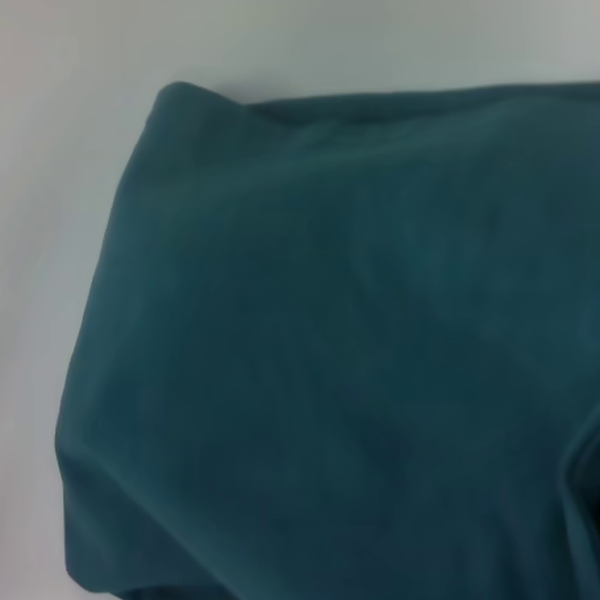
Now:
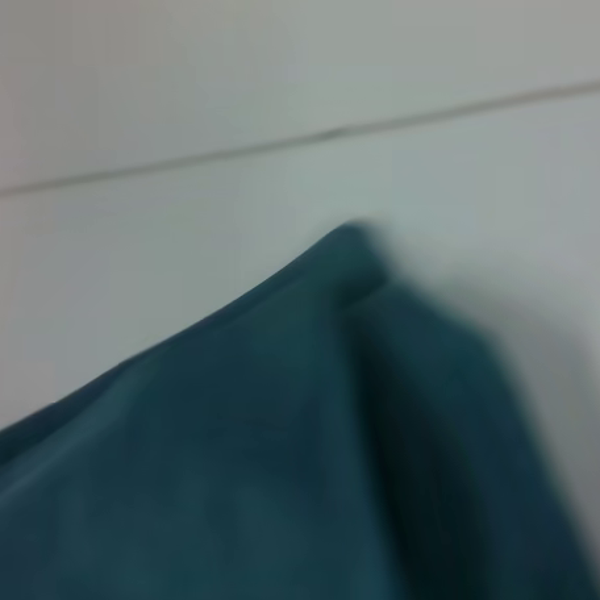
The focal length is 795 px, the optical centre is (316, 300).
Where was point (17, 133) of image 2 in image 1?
out of view
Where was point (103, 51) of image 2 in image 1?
out of view
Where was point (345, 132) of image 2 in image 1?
out of view
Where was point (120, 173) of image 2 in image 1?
out of view
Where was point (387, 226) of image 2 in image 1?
out of view
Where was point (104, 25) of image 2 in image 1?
out of view
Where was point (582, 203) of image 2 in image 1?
out of view
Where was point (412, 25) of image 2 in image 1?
out of view
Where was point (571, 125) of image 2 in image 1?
out of view
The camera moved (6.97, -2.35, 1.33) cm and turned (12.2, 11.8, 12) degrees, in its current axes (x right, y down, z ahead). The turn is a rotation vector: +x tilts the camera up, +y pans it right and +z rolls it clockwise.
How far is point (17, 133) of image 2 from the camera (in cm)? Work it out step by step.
Match in image 1: out of view, so can't triangulate
Estimated depth ≈ 38.7 cm
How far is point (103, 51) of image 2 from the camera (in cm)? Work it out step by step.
Match in image 1: out of view, so can't triangulate
Estimated depth ≈ 39.1 cm
